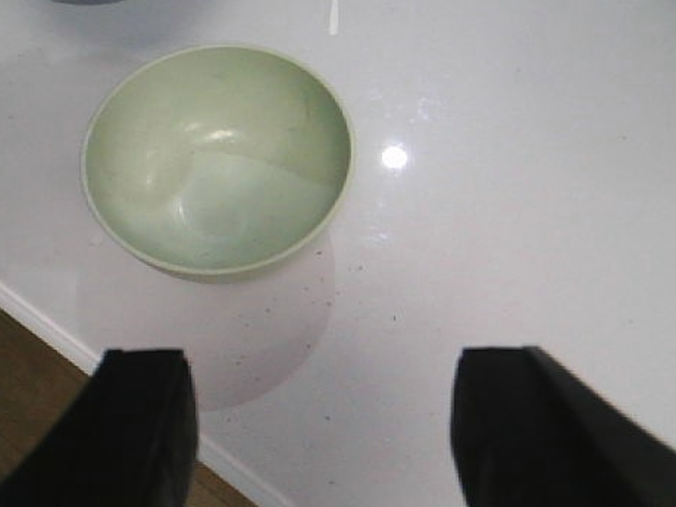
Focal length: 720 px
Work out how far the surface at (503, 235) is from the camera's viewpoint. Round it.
About 40 cm

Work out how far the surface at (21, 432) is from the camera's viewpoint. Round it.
About 107 cm

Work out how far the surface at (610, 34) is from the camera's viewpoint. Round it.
About 47 cm

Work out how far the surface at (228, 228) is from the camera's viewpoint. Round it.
About 38 cm

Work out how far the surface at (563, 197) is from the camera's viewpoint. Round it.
About 41 cm

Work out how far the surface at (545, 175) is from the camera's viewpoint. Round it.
About 42 cm

